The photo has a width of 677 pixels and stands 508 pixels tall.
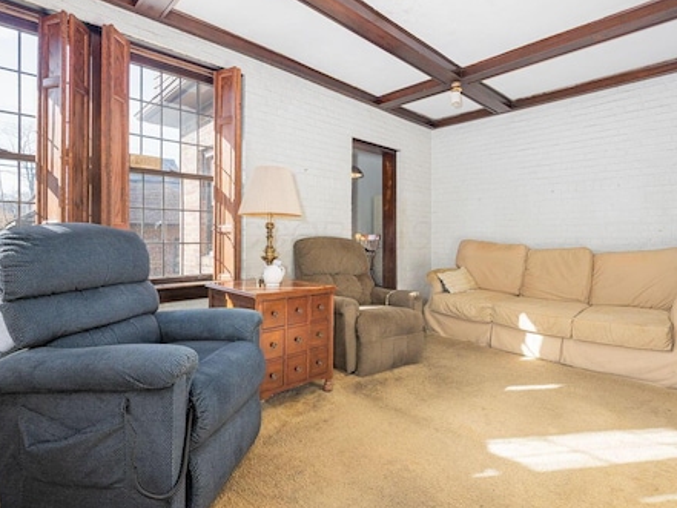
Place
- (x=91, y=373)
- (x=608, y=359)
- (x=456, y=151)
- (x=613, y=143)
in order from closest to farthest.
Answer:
(x=91, y=373) → (x=608, y=359) → (x=613, y=143) → (x=456, y=151)

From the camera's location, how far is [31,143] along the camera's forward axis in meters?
2.32

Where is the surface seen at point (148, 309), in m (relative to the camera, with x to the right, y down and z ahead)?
(-0.97, 0.28, 2.02)

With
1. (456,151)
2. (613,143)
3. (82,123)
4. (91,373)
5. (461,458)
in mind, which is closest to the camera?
(91,373)

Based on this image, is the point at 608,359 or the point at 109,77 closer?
the point at 109,77

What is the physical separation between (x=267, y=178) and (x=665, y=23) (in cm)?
301

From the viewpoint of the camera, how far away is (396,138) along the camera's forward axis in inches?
184

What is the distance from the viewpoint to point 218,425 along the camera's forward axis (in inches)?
60.1

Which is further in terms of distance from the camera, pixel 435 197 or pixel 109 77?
pixel 435 197

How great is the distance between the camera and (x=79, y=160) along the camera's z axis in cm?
233

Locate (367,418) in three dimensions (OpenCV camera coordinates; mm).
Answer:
(164, 933, 2331)

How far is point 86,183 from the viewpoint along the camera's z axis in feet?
7.78

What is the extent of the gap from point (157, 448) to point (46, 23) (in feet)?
7.99

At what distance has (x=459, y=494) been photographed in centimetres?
167

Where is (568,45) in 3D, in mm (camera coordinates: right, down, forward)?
(1739, -1586, 2950)

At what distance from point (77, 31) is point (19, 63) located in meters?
0.40

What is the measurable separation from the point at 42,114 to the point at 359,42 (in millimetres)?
2220

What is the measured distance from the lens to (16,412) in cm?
138

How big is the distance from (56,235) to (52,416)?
2.41ft

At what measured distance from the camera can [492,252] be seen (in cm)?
439

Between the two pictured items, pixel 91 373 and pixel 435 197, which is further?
pixel 435 197

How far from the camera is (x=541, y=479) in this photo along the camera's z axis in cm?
178

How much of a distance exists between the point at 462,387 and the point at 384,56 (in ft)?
8.79
